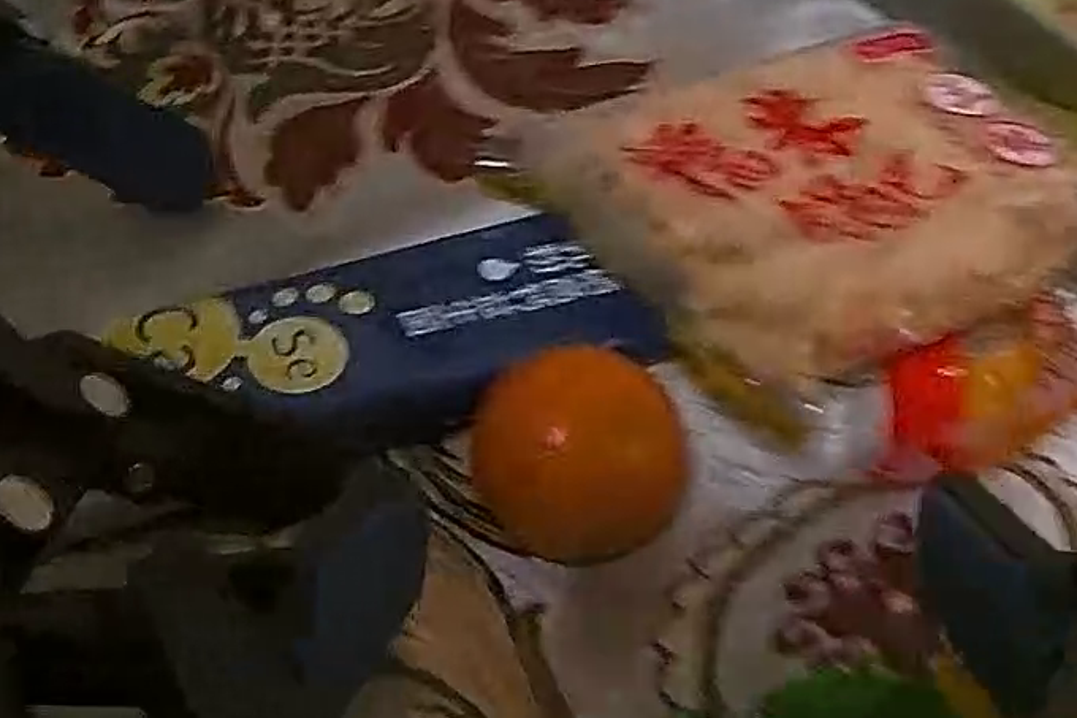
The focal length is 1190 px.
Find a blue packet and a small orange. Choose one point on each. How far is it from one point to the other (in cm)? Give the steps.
Blue packet: at (382, 351), depth ≈ 18.9 cm
Small orange: at (575, 450), depth ≈ 17.6 cm
Difference in the image plane ≈ 3.5 cm
Depth difference = 18.9 − 17.6 = 1.3 cm
Straight-line distance = √(difference in the image plane² + depth difference²) = √(3.5² + 1.3²) = 3.7 cm
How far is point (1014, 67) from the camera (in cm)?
25.8
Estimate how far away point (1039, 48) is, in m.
0.249
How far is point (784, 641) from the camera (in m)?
0.171
